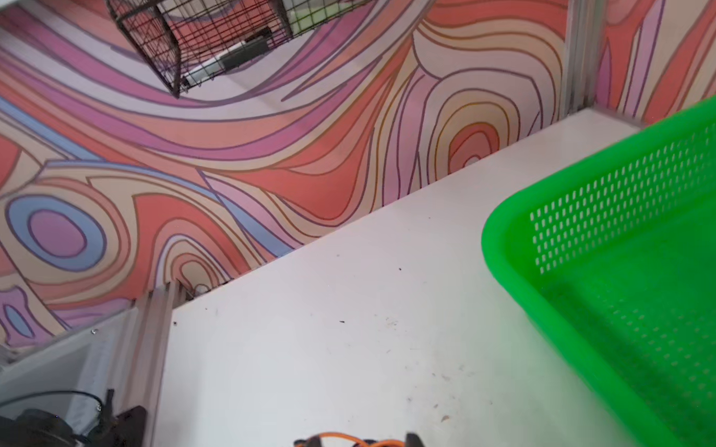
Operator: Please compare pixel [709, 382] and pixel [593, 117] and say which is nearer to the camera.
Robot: pixel [709, 382]
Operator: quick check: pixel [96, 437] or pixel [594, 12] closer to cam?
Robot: pixel [96, 437]
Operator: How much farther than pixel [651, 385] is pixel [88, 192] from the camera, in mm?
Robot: 213 mm
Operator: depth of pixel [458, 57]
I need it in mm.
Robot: 531 mm
